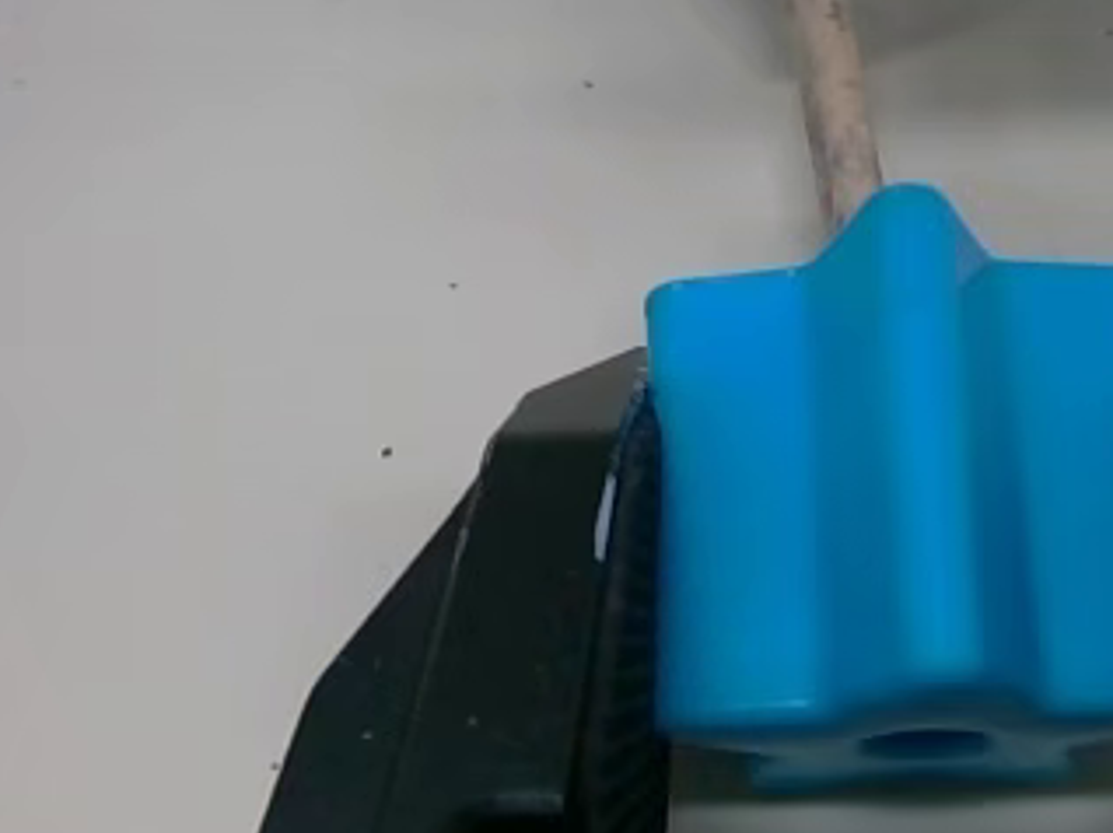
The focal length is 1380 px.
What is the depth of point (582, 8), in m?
0.130
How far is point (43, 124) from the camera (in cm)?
12.2
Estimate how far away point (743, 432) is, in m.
0.082
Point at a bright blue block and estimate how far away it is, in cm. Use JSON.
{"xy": [925, 498], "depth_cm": 7.3}
